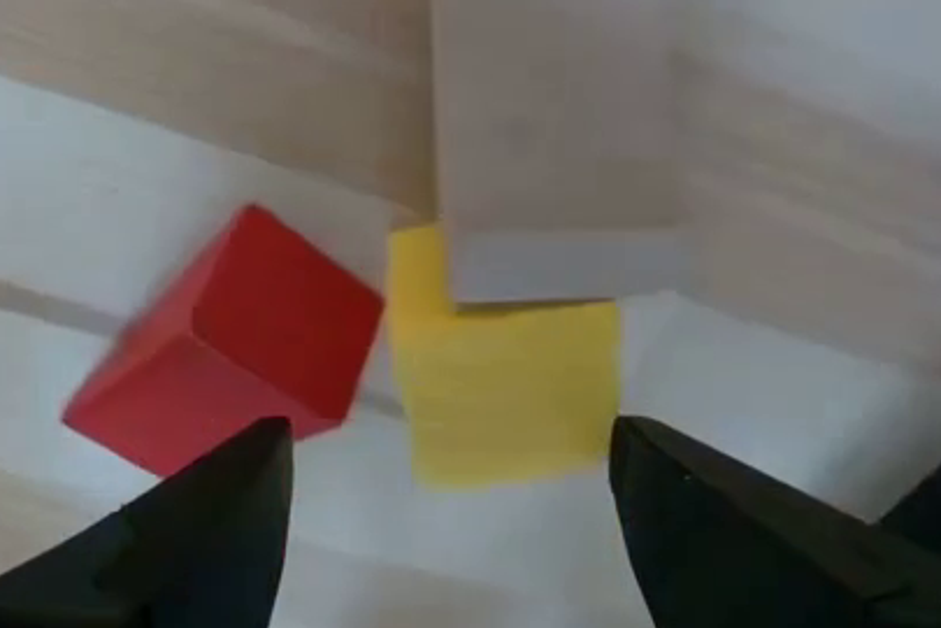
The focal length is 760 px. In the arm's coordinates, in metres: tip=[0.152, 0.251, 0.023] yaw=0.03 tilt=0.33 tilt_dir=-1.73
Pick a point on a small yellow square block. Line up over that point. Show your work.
Small yellow square block: at (507, 377)
Going straight down, the gripper lands at: (460, 449)
Gap right in the picture: about 0.006 m
Gap up in the picture: about 0.012 m
Picture right, in the arm's axes = (cos(yaw), sin(yaw)) = (cos(0.03), sin(0.03)) = (1.000, 0.030)
Picture up, in the arm's axes = (-sin(yaw), cos(yaw)) = (-0.030, 1.000)
Move = gap right * picture right + gap up * picture up = 0.006 * (1.000, 0.030) + 0.012 * (-0.030, 1.000) = (0.006, 0.012) m
Target = tip + move = (0.152, 0.251) + (0.006, 0.012) = (0.158, 0.263) m
Distance to move = sqrt(0.006^2 + 0.012^2) = 0.013 m
Lined up before the move (within 0.02 m)? 0.013 < 0.02, so yes
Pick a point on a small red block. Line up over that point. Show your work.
Small red block: at (233, 340)
Going straight down, the gripper lands at: (460, 449)
Gap right in the picture: about -0.034 m
Gap up in the picture: about 0.012 m
Picture right, in the arm's axes = (cos(yaw), sin(yaw)) = (cos(0.03), sin(0.03)) = (1.000, 0.030)
Picture up, in the arm's axes = (-sin(yaw), cos(yaw)) = (-0.030, 1.000)
Move = gap right * picture right + gap up * picture up = -0.034 * (1.000, 0.030) + 0.012 * (-0.030, 1.000) = (-0.034, 0.011) m
Target = tip + move = (0.152, 0.251) + (-0.034, 0.011) = (0.118, 0.262) m
Distance to move = sqrt((-0.034)^2 + 0.011^2) = 0.036 m
Lined up before the move (within 0.02 m)? 0.036 >= 0.02, so no
